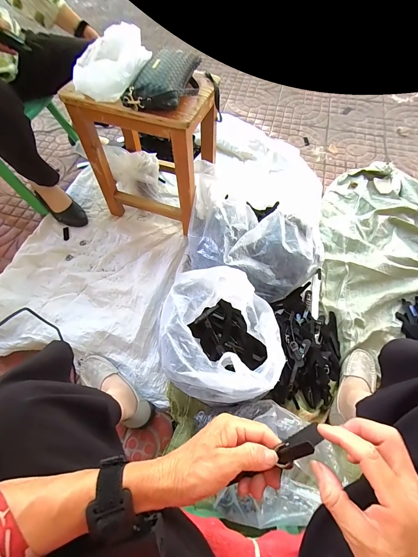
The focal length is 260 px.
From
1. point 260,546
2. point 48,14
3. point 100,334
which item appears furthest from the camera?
point 48,14

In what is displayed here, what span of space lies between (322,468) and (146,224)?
0.800 metres

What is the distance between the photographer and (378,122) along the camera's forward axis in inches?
45.35

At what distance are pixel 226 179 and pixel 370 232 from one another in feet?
1.687

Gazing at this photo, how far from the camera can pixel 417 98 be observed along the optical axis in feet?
3.941

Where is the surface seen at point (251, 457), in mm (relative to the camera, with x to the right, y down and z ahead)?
(36, 154, 225)

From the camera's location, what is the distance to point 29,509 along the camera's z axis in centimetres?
20.4

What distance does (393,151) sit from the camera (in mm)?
1078

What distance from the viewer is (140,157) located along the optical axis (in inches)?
30.30

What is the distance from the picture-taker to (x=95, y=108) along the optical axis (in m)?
0.587

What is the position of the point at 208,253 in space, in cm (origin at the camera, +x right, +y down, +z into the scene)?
(-0.2, -6.5, 67.7)

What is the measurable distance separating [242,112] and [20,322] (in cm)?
119.5

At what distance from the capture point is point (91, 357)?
2.167 ft

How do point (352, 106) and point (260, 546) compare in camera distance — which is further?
point (352, 106)

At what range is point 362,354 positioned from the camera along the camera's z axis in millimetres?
667

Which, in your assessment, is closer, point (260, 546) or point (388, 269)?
point (260, 546)

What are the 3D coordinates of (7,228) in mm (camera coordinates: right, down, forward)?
(-687, -171, 893)

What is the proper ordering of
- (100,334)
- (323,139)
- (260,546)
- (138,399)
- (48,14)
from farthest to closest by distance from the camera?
(323,139) → (48,14) → (100,334) → (138,399) → (260,546)

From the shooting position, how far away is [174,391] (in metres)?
0.618

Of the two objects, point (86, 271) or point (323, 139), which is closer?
point (86, 271)

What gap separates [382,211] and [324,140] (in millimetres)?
432

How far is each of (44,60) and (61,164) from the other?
1.165 ft

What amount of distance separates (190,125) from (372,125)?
1004 mm
